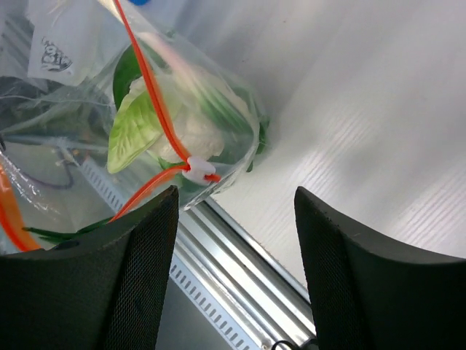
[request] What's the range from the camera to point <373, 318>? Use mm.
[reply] 68 millimetres
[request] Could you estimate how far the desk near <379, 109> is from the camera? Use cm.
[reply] 30.3 centimetres
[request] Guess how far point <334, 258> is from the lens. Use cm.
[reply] 9.8 centimetres
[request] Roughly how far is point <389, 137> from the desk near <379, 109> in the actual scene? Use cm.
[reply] 3.1 centimetres
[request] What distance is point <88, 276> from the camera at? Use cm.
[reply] 6.5 centimetres
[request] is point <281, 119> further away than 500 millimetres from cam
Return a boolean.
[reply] False
